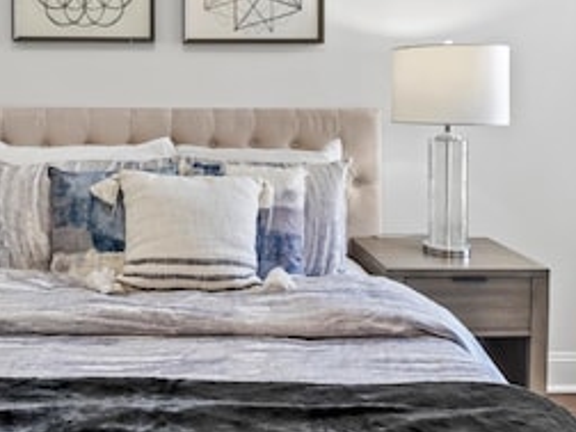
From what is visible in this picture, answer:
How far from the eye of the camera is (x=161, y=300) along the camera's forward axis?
7.35 ft

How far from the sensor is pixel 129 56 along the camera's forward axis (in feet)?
10.5

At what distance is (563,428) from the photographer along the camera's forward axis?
1.58 metres

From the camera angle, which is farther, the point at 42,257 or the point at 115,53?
the point at 115,53

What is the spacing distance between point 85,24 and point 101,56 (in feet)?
0.47

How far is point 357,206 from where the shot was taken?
10.9 feet

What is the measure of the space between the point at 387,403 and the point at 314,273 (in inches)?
44.2

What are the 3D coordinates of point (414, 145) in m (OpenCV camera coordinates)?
(0.51, -0.30, 3.42)

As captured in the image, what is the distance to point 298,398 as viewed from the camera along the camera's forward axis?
1.63 meters

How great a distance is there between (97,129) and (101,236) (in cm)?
71

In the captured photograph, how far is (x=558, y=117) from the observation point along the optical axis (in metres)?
3.49

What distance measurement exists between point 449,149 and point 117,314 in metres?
1.56

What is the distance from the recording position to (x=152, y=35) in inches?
125

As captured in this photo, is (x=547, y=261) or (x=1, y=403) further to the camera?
(x=547, y=261)

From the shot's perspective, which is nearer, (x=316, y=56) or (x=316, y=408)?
(x=316, y=408)

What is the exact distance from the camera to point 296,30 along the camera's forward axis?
10.7 feet

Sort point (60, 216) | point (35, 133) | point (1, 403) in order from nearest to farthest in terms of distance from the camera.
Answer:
1. point (1, 403)
2. point (60, 216)
3. point (35, 133)

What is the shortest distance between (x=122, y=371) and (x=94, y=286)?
63cm

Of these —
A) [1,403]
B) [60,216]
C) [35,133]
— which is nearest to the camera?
[1,403]

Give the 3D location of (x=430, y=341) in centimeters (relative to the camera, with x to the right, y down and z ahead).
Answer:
(34, 30, 210)

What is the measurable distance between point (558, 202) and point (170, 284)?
1.87 metres

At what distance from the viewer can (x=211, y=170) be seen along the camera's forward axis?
9.18ft

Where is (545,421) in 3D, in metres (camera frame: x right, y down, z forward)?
(0.46, 0.37, 1.60)
